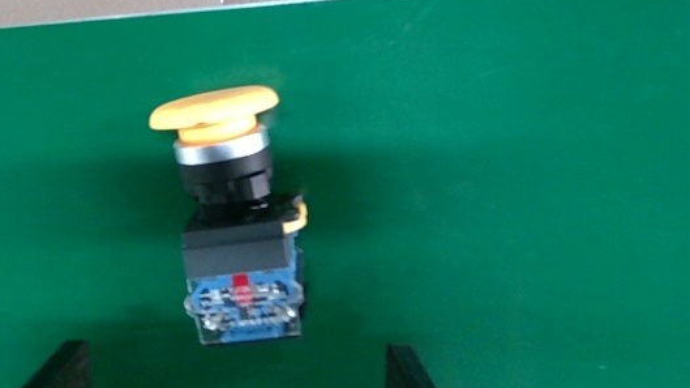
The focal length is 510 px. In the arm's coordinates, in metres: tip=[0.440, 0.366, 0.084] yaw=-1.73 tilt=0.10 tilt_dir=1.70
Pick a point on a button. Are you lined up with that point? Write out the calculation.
Button: pixel (232, 224)
Spot straight below the gripper: (250, 329)
Offset right in the image ≈ -0.001 m
Offset up in the image ≈ 0.048 m
Image right, in the arm's axes = (cos(yaw), sin(yaw)) = (cos(-1.73), sin(-1.73)) = (-0.159, -0.987)
Image up, in the arm's axes = (-sin(yaw), cos(yaw)) = (0.987, -0.159)
Move = offset right · image right + offset up · image up = -0.001 · (-0.159, -0.987) + 0.048 · (0.987, -0.159) = (0.048, -0.007) m
New position = tip + move = (0.440, 0.366) + (0.048, -0.007) = (0.488, 0.359) m
Length of the move = √(0.048² + (-0.007)²) = 0.049 m
Lined up (within 0.02 m)? 0.049 ≥ 0.02, so no
